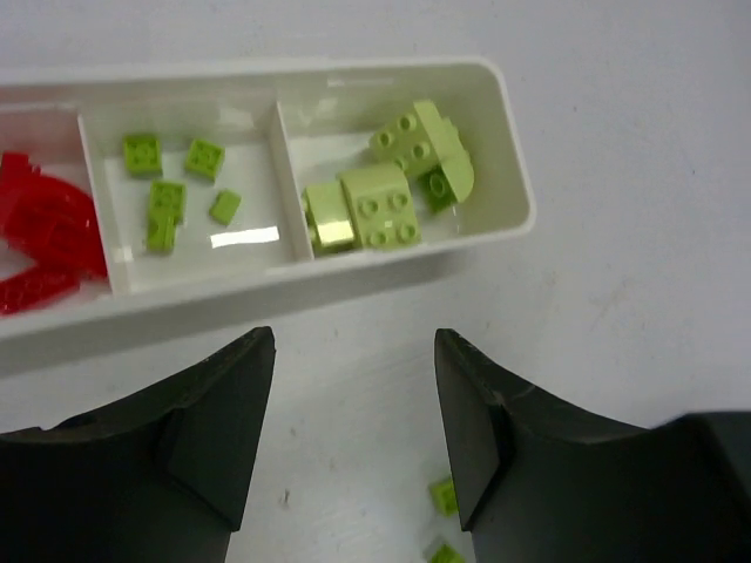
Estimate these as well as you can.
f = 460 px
What forward advance puts the fingertips level with the green brick located at (x=142, y=151)?
[A] 27.6cm [B] 43.4cm [C] 11.2cm [D] 17.6cm

[C]

The gripper must shift which way to line up with the green lego located at (x=204, y=158), left or right?
[A] left [B] right

[A]

Is the green brick located at (x=142, y=151) on the gripper's right or left side?
[A] right [B] left

[B]

how far is the green lego located at (x=204, y=158) in front of gripper along the direction its pointing
[A] 6.3cm [B] 11.8cm

[B]

